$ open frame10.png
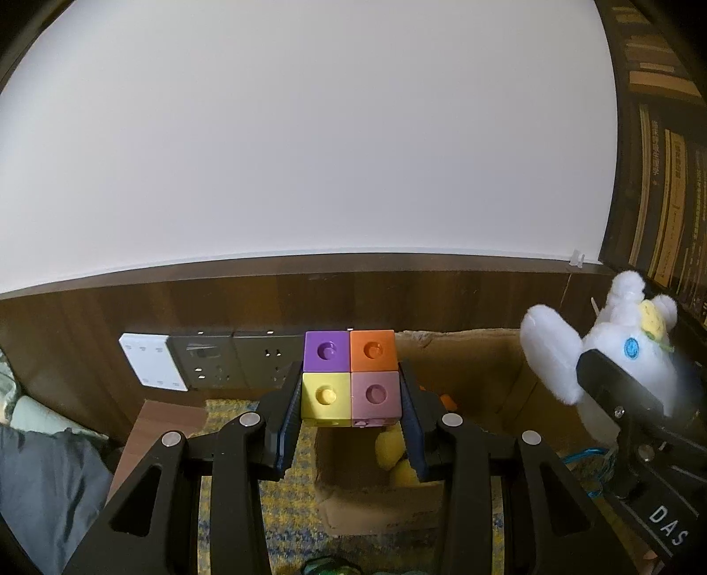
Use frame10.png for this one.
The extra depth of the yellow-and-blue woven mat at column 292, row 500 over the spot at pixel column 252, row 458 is 16.3 cm.
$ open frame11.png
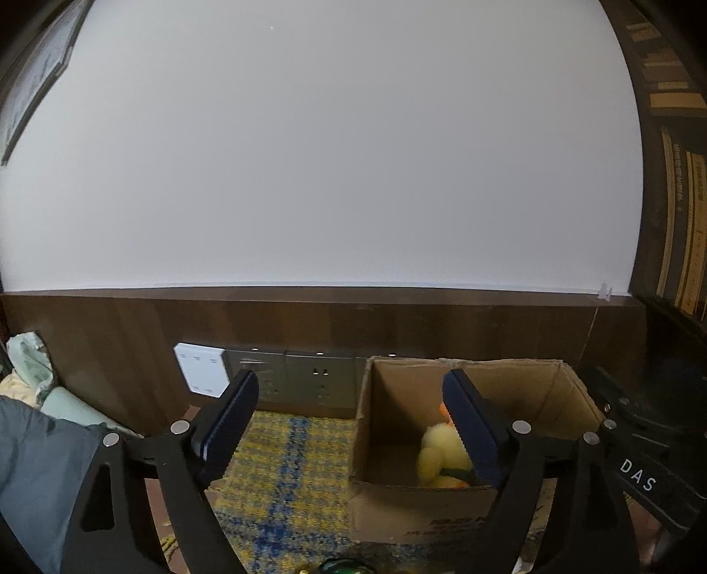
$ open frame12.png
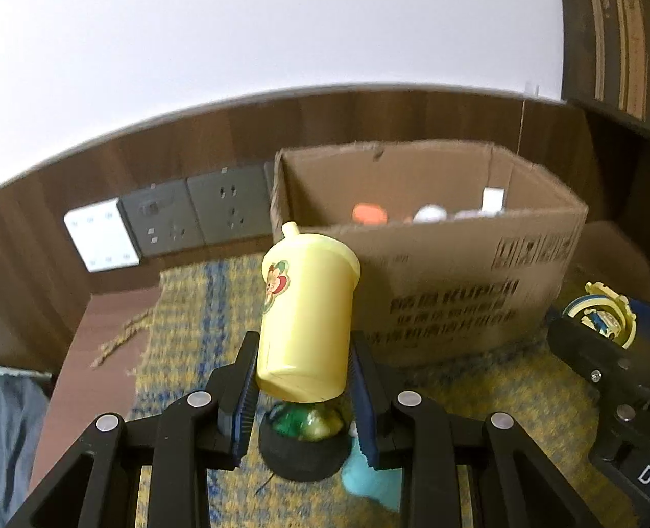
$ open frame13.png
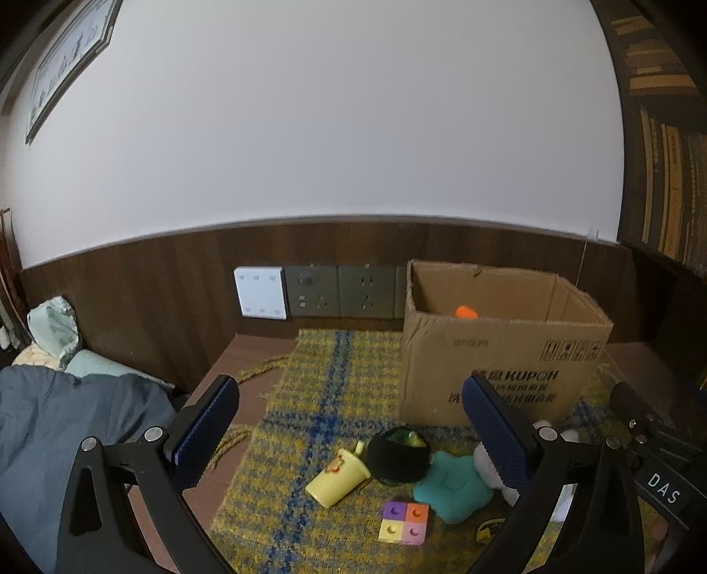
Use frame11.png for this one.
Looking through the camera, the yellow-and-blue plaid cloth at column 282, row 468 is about 29.2 cm away.
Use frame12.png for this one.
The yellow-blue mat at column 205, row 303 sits 33.8 cm from the camera.
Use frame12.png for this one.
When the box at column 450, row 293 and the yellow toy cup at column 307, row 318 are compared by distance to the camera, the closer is the yellow toy cup.
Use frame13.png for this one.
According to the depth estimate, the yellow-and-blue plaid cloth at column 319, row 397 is 33.7 cm from the camera.
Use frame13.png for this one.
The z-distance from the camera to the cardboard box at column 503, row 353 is 22.0 cm.
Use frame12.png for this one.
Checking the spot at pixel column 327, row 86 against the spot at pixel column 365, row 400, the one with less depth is the spot at pixel column 365, row 400.
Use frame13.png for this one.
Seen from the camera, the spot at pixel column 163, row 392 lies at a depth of 53.0 cm.
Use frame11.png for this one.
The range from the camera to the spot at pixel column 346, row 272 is 31.4 cm.
